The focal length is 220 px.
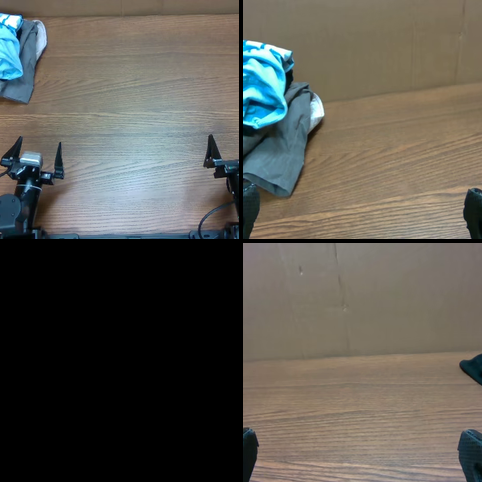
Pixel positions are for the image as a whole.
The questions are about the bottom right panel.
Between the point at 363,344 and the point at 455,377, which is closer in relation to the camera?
the point at 455,377

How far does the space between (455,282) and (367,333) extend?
10.38 inches

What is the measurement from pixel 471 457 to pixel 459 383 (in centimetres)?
41.7

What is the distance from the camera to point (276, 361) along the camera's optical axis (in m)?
0.669

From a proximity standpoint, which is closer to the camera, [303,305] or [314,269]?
[314,269]

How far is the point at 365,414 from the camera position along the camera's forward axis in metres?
0.403

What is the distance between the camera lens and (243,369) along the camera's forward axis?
63.8cm

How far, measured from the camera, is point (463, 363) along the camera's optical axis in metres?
0.516

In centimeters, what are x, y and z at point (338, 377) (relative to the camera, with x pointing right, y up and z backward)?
(-6.0, -3.8, -53.9)

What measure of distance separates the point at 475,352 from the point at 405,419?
35.3cm

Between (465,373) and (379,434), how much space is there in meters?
0.275

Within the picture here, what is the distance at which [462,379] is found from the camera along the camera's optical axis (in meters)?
0.479

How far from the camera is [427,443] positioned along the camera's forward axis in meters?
0.327

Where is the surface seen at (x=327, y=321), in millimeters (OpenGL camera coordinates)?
(-100, 119, -619)

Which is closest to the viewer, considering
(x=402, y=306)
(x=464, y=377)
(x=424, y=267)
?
(x=464, y=377)

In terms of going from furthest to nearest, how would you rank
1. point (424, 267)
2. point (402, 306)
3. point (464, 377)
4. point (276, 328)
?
point (276, 328)
point (402, 306)
point (424, 267)
point (464, 377)

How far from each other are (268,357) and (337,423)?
410mm

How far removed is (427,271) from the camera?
548mm

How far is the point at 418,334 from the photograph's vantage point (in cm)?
61.9

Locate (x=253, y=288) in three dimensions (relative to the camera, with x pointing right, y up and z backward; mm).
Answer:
(-303, 206, -591)

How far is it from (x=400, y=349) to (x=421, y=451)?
36.8cm

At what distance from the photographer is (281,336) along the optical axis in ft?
2.127

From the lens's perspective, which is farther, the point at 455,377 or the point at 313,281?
the point at 313,281
